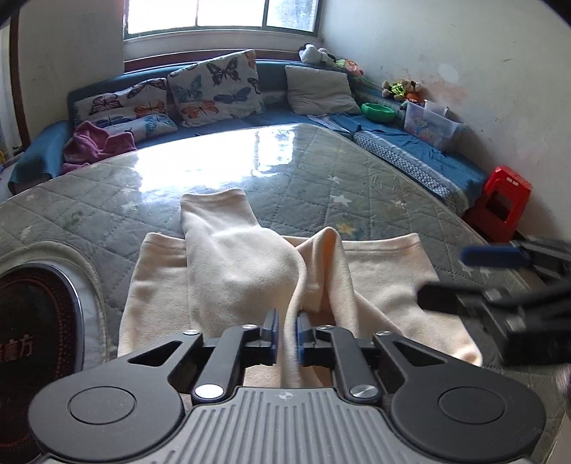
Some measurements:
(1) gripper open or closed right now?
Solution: Looks closed
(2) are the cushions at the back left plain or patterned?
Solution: They're patterned, with dark and coloured printed shapes on a light background.
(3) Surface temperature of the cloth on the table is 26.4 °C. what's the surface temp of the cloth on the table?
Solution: 26.4 °C
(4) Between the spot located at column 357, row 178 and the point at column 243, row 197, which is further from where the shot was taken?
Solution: spot located at column 357, row 178
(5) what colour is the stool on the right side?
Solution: Red
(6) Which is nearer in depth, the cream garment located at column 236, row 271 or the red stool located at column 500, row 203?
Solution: cream garment
